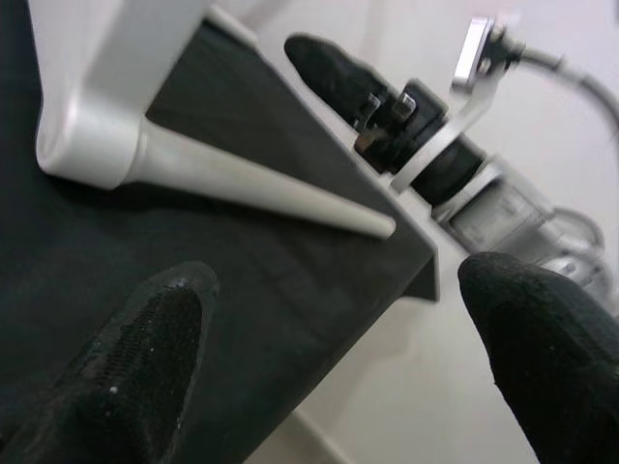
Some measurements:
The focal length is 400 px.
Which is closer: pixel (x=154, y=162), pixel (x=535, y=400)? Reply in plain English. Closer: pixel (x=535, y=400)
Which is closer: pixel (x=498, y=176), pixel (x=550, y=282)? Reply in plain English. Closer: pixel (x=550, y=282)
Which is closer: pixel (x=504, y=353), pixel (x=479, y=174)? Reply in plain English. Closer: pixel (x=504, y=353)
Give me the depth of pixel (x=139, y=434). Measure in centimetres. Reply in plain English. The camera is 6.2 cm from pixel (x=139, y=434).
